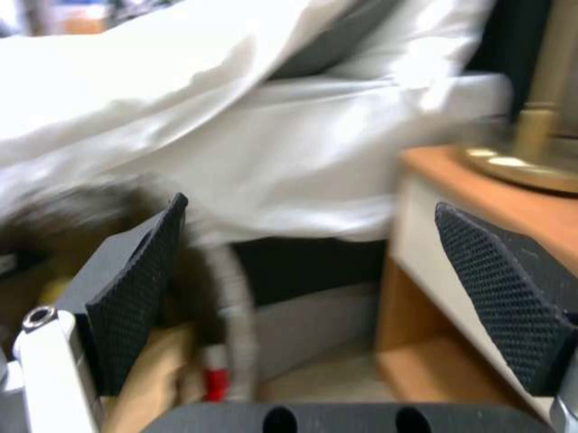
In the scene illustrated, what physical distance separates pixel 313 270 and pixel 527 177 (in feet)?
1.156

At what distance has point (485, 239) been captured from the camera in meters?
0.093

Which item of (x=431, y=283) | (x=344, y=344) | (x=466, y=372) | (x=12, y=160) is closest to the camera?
(x=12, y=160)

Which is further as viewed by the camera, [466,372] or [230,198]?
[466,372]

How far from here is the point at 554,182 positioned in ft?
1.177

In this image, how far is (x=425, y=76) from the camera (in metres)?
0.502

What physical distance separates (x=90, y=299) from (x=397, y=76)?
0.539 m

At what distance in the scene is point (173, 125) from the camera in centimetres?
38.5

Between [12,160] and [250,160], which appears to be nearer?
[12,160]

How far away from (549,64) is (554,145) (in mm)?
112

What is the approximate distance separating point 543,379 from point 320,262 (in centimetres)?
50.6

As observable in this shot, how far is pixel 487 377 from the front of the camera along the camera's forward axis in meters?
0.573

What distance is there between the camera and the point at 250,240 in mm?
512

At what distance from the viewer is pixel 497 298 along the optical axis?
0.089m

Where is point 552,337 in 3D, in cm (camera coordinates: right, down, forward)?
(6.4, 2.2, 7.1)

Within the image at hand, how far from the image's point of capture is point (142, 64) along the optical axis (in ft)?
1.224

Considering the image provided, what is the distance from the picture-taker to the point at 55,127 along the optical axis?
34.1cm

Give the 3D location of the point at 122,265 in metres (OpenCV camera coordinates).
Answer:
(-0.048, 0.010, 0.083)

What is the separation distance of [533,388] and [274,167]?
16.57 inches

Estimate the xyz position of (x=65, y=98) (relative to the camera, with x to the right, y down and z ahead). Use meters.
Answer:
(-0.270, -0.106, 0.348)

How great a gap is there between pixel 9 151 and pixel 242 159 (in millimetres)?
277

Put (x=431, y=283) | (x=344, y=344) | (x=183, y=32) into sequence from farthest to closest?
1. (x=344, y=344)
2. (x=431, y=283)
3. (x=183, y=32)

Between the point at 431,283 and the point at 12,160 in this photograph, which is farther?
the point at 431,283
